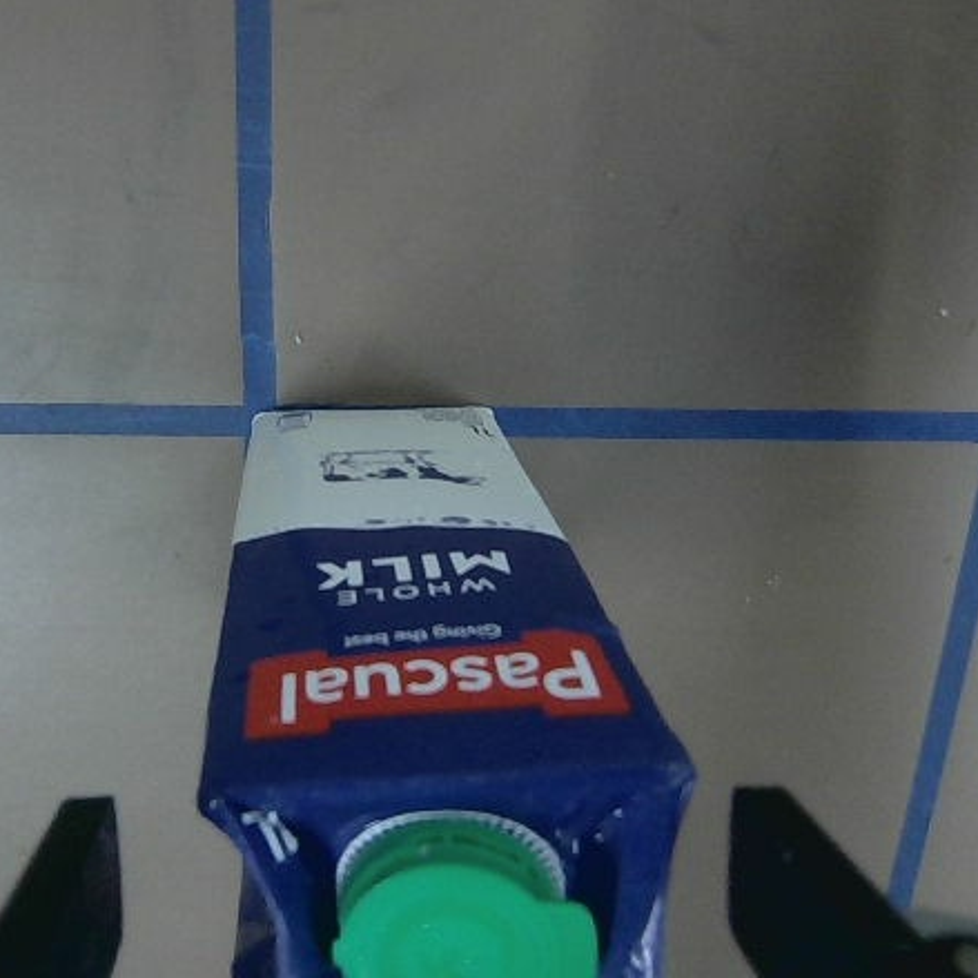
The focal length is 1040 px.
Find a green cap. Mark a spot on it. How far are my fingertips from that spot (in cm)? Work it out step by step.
Where the fingertips would meet: at (417, 816), depth ≈ 16.0 cm
Green cap: at (448, 894), depth ≈ 14.0 cm
Forward = object depth − fingertip depth = 14.0 − 16.0 = -2.0 cm
Right of the fingertips ≈ 0.3 cm
Down from the fingertips ≈ 0.3 cm
Distance = √(forward² + right² + down²) = √((-2.0)² + 0.3² + 0.3²) = 2.0 cm
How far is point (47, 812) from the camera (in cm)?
36.5
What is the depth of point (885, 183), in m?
0.307
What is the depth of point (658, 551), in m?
0.341
